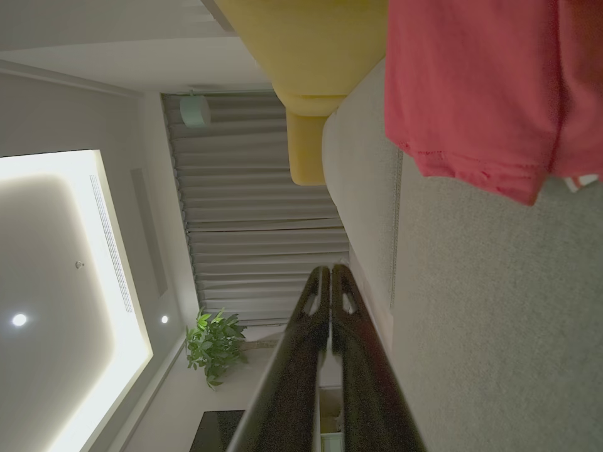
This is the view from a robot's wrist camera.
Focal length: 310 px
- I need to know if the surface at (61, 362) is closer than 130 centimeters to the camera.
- no
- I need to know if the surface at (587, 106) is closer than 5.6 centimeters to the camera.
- no
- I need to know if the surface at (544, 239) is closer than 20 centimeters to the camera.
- yes
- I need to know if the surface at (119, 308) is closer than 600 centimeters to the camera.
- yes
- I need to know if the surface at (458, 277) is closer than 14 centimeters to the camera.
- no
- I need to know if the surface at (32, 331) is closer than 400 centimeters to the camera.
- yes
